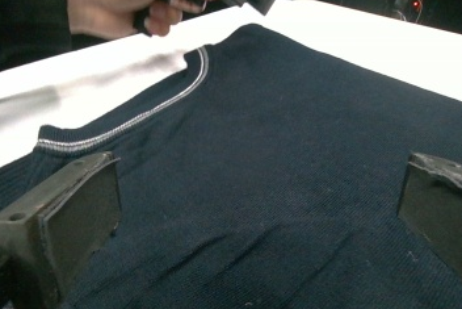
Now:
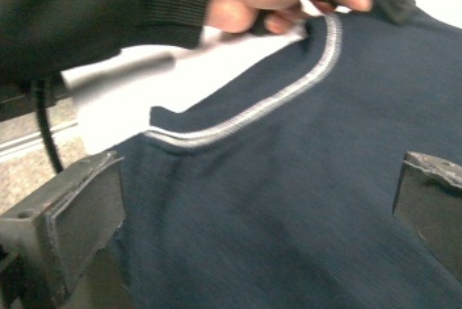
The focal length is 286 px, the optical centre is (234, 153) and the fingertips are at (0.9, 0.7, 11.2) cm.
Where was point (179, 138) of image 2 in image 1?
[64, 146]
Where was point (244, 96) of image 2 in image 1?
[126, 113]
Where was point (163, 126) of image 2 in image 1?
[50, 138]
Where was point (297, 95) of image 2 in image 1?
[167, 107]
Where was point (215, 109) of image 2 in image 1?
[99, 124]
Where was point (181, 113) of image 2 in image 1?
[66, 129]
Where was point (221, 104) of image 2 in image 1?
[104, 120]
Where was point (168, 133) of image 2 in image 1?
[54, 143]
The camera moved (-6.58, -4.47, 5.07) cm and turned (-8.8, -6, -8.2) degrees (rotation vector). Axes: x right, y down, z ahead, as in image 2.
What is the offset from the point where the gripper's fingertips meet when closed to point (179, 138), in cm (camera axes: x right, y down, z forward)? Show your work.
Match in image 1: (64, 146)
Lens distortion: small
With the camera's turn undone = (64, 146) rotated by (8.8, 6, 8.2) degrees = (105, 82)
Disparity in x = 105 − 179 = -74 px
Pixels from centre = 105 − 234 = -129 px
Depth = (focal length × move right − pixels from centre × move ahead) / disparity = (286 × (-6.58) − (-129) × 5.07) / (-74) = (-1881.88 − (-654.03)) / (-74) = -1227.85 / (-74) = 16.6 cm
Right of the camera = (x − centre x) × depth / focal length = (179 − 234) × 16.6 / 286 = -3.2 cm
Down from the camera = (y − centre y) × depth / focal length = (138 − 153) × 16.6 / 286 = -0.9 cm
Offset = (right, down, depth) − fingertips = (-3.2, -0.9, 16.6) − (0.9, 0.7, 11.2) = (-4.1, -1.6, 5.4) cm
If I closed now, would that point be between the fingertips? no
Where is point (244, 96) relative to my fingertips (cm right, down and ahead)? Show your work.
Match in image 1: (126, 113)
Lens distortion: small
With the camera's turn undone = (126, 113) rotated by (8.8, 6, 8.2) degrees = (166, 56)
Disparity in x = 166 − 244 = -78 px
Pixels from centre = 166 − 234 = -68 px
Depth = (focal length × move right − pixels from centre × move ahead) / disparity = (286 × (-6.58) − (-68) × 5.07) / (-78) = (-1881.88 − (-344.76)) / (-78) = -1537.12 / (-78) = 19.7 cm
Right of the camera = (x − centre x) × depth / focal length = (244 − 234) × 19.7 / 286 = 0.7 cm
Down from the camera = (y − centre y) × depth / focal length = (96 − 153) × 19.7 / 286 = -3.9 cm
Offset = (right, down, depth) − fingertips = (0.7, -3.9, 19.7) − (0.9, 0.7, 11.2) = (-0.2, -4.6, 8.5) cm
If I closed now, would that point be between the fingertips? no
